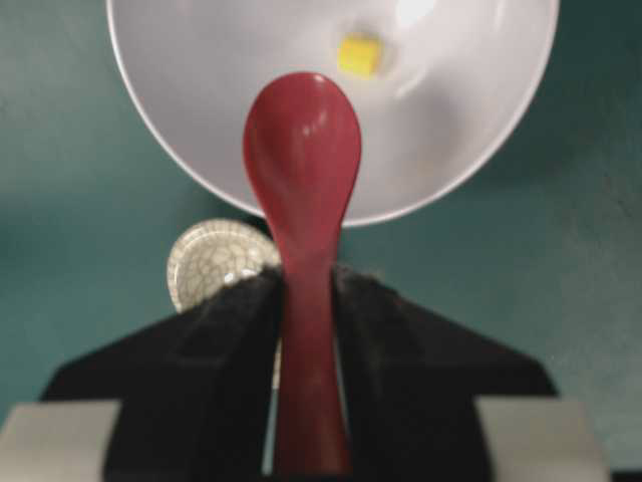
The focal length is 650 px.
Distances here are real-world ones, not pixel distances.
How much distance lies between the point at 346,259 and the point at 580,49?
143 mm

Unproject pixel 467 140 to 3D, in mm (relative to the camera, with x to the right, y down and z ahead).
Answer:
(55, -41, 239)

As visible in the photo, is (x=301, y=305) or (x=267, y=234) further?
(x=267, y=234)

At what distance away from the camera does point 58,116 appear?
0.330 meters

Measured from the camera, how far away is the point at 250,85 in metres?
0.284

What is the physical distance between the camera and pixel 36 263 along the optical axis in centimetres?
36.4

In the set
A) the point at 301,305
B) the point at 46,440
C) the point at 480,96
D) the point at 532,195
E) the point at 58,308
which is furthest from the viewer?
the point at 58,308

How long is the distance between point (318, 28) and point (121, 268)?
0.166 meters

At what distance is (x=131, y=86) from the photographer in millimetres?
244

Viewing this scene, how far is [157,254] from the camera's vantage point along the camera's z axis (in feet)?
1.138

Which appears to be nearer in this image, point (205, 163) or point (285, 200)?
point (285, 200)

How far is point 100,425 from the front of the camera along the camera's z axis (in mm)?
72

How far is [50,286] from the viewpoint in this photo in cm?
36.9

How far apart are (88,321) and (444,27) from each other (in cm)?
25.0

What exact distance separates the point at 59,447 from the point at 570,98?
0.270m

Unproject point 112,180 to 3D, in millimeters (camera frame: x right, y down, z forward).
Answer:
(-105, -36, 335)

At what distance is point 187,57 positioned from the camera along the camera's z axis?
10.35 inches

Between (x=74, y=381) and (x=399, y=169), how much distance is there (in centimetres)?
19.5

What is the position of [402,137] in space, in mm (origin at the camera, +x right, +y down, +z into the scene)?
(35, -46, 267)

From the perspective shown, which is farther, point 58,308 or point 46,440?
point 58,308

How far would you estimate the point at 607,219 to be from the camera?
0.302m

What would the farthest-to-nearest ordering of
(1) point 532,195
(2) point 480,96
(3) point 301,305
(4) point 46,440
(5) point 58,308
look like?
(5) point 58,308, (1) point 532,195, (2) point 480,96, (3) point 301,305, (4) point 46,440

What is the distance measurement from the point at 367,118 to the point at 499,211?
0.080 m
